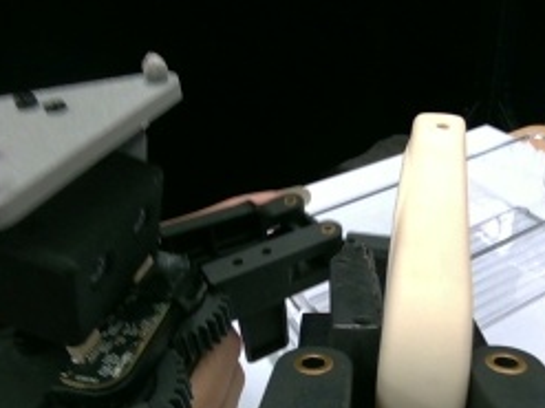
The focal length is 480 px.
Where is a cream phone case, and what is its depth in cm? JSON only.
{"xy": [424, 325], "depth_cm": 7.1}
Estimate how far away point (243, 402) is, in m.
0.296
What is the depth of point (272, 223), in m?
0.189
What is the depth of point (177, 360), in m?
0.130
